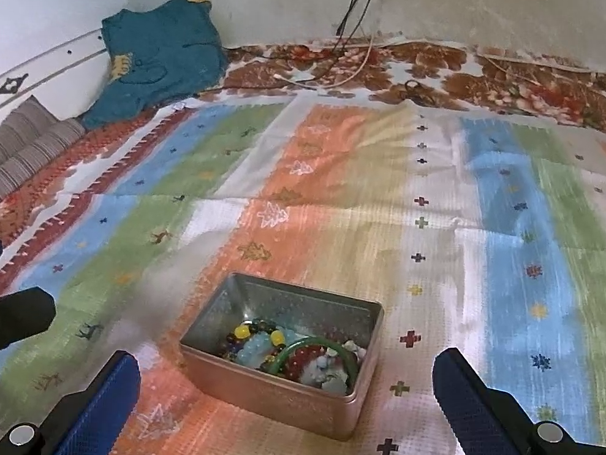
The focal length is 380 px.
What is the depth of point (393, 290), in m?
0.380
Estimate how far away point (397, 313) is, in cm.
35.8
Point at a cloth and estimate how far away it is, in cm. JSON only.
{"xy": [165, 54], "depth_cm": 97.7}
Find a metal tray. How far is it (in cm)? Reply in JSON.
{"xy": [244, 297], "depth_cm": 34.9}
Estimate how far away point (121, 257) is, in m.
0.464
